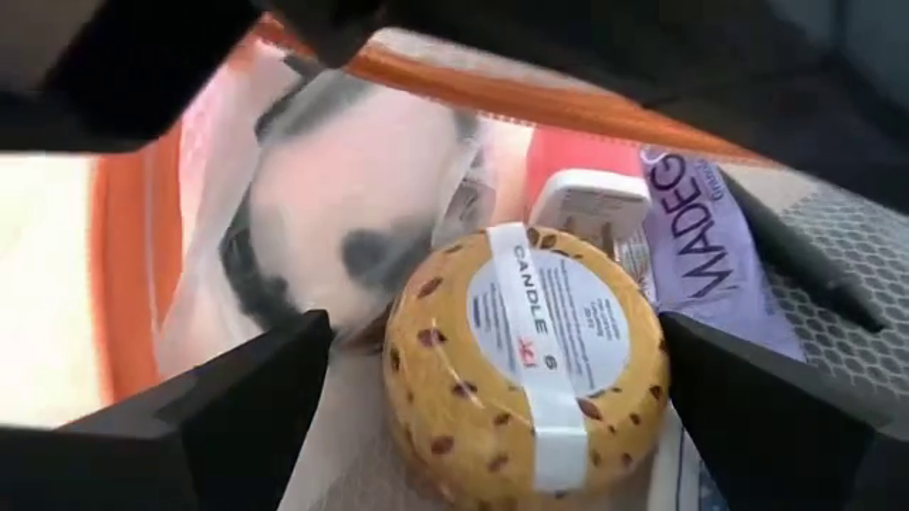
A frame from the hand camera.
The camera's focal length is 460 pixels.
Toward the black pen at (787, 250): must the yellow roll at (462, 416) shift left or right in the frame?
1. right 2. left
1

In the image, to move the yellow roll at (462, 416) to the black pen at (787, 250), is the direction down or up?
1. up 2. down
1

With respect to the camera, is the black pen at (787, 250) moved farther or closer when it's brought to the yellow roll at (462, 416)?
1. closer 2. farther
1

